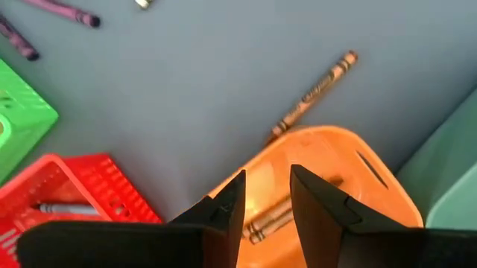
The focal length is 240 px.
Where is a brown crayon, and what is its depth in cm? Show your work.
Position in the image: (317, 88)
Edges: (264, 143), (355, 52)
Size in pixels = sqrt((355 - 264)**2 + (143 - 52)**2) = 129 px
Real size ~ 9.2 cm
Depth = focal length * real size / size in pixels = 240 * 9.2 / 129 = 17.1 cm
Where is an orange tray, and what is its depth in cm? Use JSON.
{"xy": [327, 149], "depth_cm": 17.9}
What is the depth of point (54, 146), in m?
0.21
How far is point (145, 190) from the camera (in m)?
0.21
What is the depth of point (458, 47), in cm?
16.6
